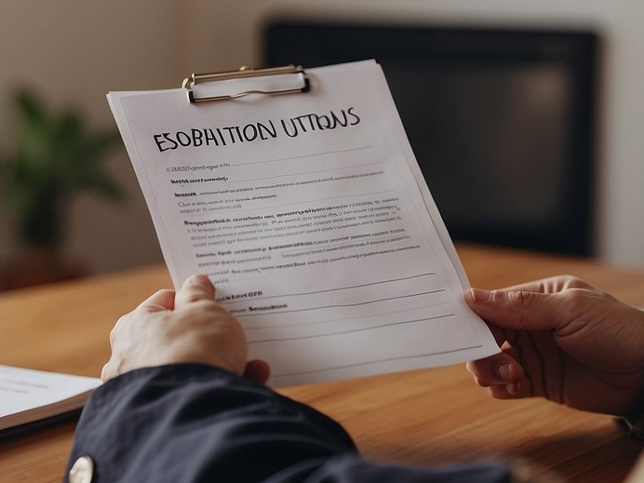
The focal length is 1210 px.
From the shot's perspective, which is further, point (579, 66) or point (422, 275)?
point (579, 66)

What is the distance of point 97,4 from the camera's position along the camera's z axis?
4460mm

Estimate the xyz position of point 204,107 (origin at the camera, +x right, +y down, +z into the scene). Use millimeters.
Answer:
(-103, -117, 1059)

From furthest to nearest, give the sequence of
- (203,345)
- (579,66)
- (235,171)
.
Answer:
(579,66)
(235,171)
(203,345)

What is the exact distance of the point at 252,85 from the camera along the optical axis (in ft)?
3.56

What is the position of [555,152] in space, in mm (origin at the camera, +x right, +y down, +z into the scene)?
(768, -295, 4027)

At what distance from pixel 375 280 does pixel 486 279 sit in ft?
2.69

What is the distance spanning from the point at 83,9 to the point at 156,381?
12.4ft

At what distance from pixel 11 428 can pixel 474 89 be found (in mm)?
3247

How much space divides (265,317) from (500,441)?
259 millimetres

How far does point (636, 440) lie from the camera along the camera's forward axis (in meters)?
1.10

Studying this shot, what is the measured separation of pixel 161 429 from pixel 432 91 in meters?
3.53

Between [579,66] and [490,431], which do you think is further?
[579,66]

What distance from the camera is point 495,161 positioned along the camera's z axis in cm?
414

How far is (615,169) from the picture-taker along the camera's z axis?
13.1ft

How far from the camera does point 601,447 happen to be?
1081 millimetres

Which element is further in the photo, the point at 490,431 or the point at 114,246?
the point at 114,246

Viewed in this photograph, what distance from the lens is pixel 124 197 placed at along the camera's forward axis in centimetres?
418

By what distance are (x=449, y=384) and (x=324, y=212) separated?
0.33m

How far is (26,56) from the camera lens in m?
4.22

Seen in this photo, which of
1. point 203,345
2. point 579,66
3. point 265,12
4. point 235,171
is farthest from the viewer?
point 265,12

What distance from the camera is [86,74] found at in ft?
14.6

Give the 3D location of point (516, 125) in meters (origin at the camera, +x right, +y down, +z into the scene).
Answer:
(0.65, -0.39, 4.08)
